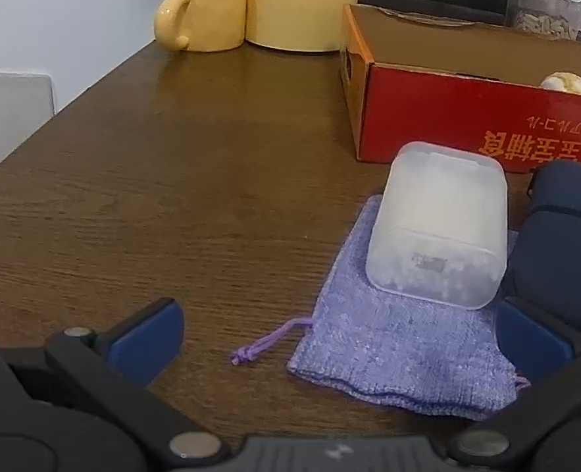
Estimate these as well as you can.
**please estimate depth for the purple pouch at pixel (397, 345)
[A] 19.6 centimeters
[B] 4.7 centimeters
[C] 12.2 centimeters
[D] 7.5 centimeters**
[A]

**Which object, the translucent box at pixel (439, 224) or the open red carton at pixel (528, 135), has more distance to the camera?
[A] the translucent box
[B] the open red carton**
[B]

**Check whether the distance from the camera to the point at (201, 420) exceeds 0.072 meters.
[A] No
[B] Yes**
[B]

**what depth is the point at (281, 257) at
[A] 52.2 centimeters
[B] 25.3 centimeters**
[B]

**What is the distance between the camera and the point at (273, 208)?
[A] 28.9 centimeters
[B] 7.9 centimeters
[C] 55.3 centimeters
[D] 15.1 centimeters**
[A]

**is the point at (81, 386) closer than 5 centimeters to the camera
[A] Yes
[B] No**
[B]

